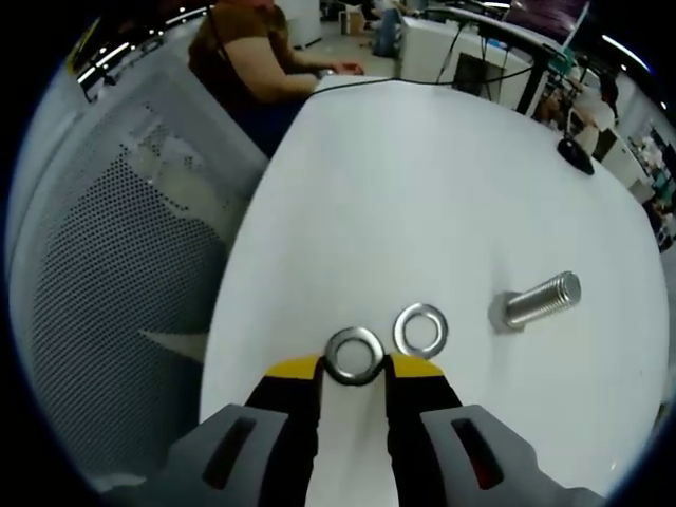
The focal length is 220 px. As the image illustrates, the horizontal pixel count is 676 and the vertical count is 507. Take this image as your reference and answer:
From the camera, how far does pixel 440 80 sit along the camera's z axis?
1354 millimetres

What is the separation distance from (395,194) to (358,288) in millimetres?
83

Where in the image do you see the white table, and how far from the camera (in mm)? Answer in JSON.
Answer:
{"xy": [423, 180], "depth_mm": 179}

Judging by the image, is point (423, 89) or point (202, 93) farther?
point (423, 89)

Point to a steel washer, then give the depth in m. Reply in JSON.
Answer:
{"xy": [354, 356], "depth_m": 0.125}

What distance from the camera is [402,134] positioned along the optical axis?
0.208 meters

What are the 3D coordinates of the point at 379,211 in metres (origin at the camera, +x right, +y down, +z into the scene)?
(0.026, -0.035, 0.166)

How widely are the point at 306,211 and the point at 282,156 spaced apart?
0.256 feet

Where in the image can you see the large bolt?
(539, 301)

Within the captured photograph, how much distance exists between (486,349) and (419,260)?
0.259 ft

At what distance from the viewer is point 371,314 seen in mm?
135

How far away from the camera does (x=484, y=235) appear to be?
0.509 ft

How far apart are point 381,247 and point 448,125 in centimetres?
19.8

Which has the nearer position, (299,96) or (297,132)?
(297,132)

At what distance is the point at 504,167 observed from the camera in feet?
0.621

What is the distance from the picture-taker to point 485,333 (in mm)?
124

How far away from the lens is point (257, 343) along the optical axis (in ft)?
0.424

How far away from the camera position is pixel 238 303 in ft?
0.462

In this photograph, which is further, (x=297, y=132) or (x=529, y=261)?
(x=297, y=132)

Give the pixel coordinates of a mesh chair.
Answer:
[128, 211]

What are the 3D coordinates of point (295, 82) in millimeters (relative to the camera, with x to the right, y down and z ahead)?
(-116, -406, 392)
